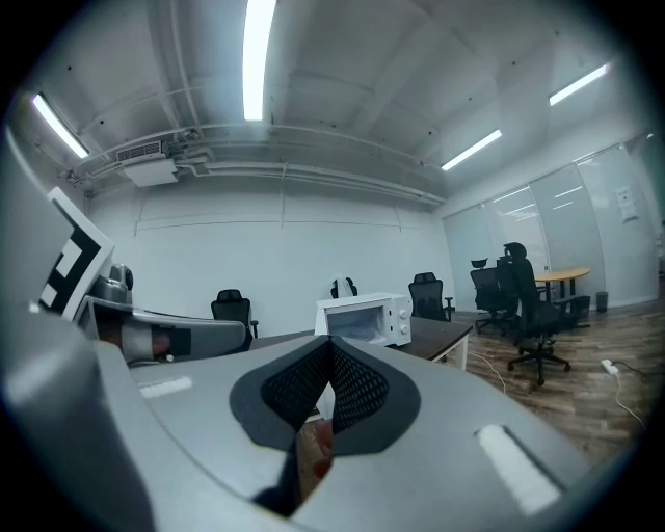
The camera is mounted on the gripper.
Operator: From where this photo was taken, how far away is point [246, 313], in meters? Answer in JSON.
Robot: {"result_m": 1.879}
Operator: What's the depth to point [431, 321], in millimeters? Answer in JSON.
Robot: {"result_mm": 962}
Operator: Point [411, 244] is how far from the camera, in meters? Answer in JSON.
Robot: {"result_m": 3.262}
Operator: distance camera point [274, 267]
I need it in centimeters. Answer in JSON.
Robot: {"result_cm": 226.8}
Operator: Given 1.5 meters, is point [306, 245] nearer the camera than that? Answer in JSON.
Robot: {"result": false}
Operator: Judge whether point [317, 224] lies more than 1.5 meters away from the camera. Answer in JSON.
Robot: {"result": true}
